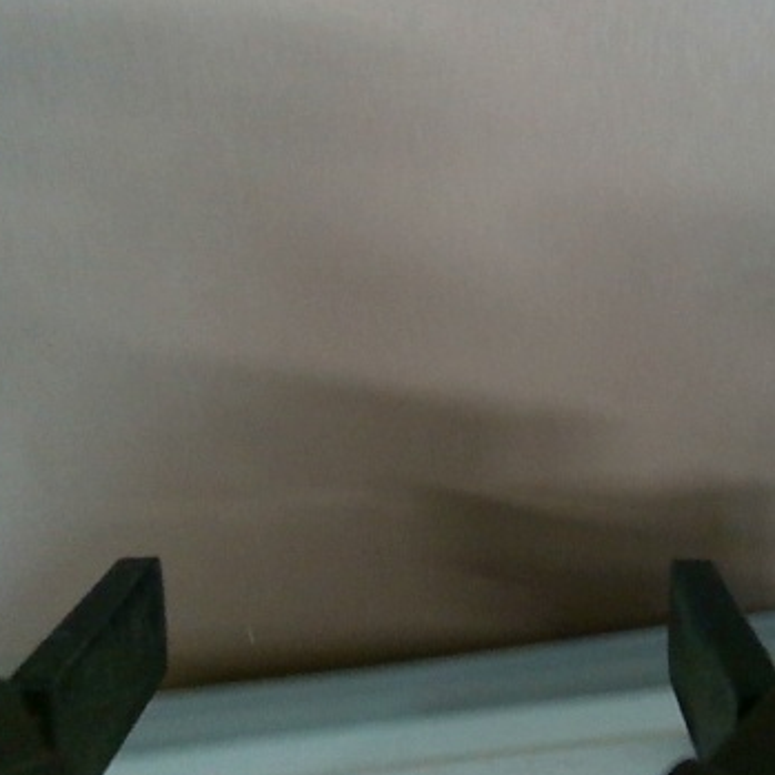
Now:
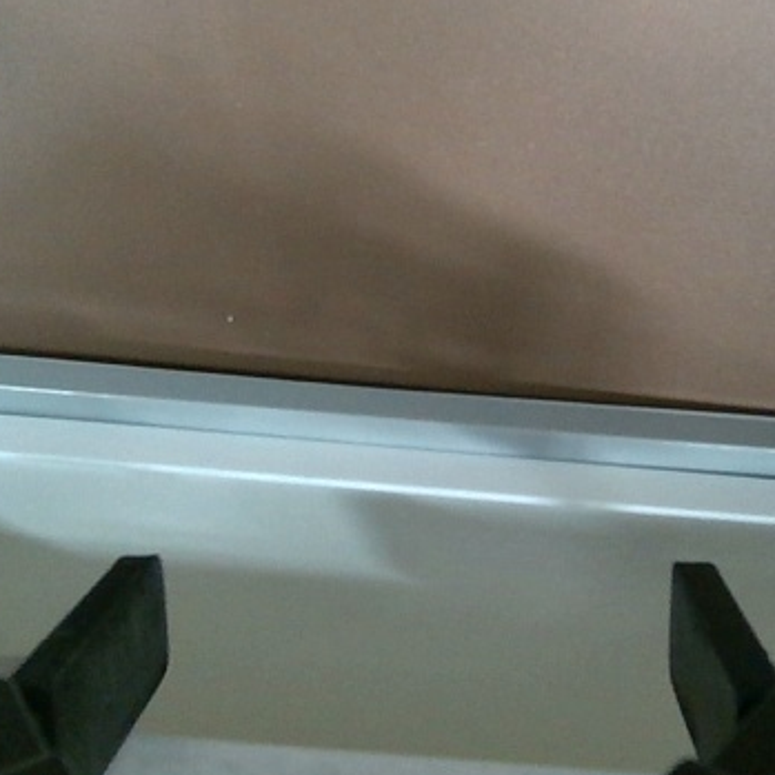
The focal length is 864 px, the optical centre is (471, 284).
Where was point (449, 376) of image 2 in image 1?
[442, 638]
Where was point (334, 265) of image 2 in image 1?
[324, 564]
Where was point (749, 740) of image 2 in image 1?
on the gripper
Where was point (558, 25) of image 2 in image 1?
[453, 345]
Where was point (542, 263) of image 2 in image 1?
[494, 526]
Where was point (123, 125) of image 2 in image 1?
[135, 489]
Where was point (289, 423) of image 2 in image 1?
[309, 713]
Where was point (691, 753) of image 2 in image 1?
on the gripper
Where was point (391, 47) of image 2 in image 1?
[331, 388]
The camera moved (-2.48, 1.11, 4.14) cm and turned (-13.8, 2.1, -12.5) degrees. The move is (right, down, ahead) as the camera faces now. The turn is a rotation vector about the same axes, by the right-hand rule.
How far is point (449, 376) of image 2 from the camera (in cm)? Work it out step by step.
Match in image 1: (442, 638)
Lens distortion: small
Without the rotation = (442, 638) rotated by (13.8, -2.1, 12.5) degrees = (364, 398)
Disparity in x = 364 - 449 = -85 px
Pixels from centre = 364 - 471 = -107 px
Depth = (focal length * move right - pixels from centre * move ahead) / disparity = (864 * (-2.48) - (-107) * 4.14) / (-85) = (-2142.72 - (-442.98)) / (-85) = -1699.74 / (-85) = 20.0 cm
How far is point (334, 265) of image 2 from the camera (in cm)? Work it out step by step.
Match in image 1: (324, 564)
Lens distortion: small
Without the rotation = (324, 564) rotated by (13.8, -2.1, 12.5) degrees = (265, 310)
Disparity in x = 265 - 334 = -69 px
Pixels from centre = 265 - 471 = -206 px
Depth = (focal length * move right - pixels from centre * move ahead) / disparity = (864 * (-2.48) - (-206) * 4.14) / (-69) = (-2142.72 - (-852.84)) / (-69) = -1289.88 / (-69) = 18.7 cm
